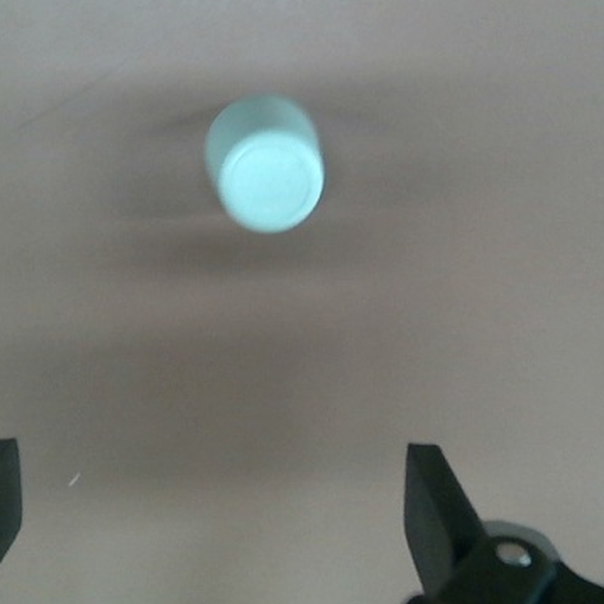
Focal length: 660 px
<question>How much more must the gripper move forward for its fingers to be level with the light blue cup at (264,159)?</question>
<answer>It's 18.9 centimetres.</answer>
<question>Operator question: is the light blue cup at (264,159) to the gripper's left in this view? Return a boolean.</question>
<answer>false</answer>
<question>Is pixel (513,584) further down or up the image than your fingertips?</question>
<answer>In the image, pixel (513,584) appears further down.</answer>
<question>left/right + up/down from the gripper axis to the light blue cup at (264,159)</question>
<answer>The gripper should go 1.3 centimetres to the right and 7.0 centimetres up.</answer>
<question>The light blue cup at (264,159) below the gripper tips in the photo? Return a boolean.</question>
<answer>False.</answer>
